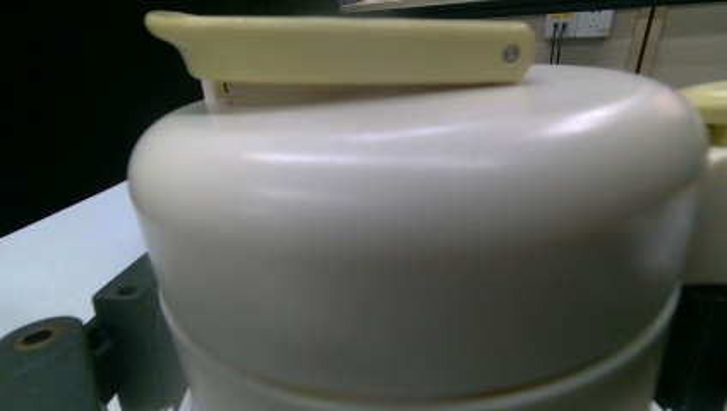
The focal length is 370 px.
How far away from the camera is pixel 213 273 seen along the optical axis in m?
0.052

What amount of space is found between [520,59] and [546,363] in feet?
0.161

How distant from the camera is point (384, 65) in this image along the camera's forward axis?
0.060 meters

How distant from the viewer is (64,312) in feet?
0.792

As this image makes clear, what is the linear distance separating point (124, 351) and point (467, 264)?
0.059 m

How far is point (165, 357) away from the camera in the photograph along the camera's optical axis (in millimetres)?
67

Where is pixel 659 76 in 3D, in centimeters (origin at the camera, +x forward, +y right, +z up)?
(108.6, 87.0, 37.9)

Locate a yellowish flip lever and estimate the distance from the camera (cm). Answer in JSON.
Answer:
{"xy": [343, 50], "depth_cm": 5.8}

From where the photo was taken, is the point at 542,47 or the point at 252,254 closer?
the point at 252,254

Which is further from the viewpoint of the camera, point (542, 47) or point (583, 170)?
point (542, 47)

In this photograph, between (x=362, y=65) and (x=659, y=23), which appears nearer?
(x=362, y=65)

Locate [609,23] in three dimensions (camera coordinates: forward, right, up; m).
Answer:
(1.092, 0.728, 0.538)

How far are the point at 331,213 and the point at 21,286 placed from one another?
0.340 metres

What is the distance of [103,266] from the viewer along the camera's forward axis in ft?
0.927

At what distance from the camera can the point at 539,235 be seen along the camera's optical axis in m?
0.047

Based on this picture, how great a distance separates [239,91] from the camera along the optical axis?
65 millimetres

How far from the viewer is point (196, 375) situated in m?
0.064

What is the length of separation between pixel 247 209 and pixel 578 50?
55.17 inches
